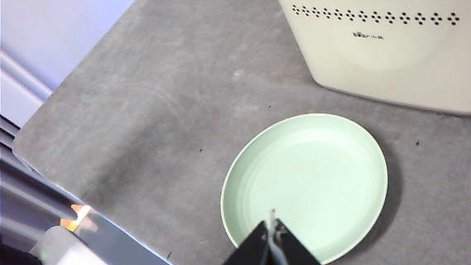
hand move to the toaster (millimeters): right: 137, up: 54, forward: 232
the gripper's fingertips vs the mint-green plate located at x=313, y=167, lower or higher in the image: lower
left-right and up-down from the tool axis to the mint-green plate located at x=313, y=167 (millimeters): right: 51, down: 103
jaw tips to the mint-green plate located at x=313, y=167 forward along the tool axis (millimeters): 302
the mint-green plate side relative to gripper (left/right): right
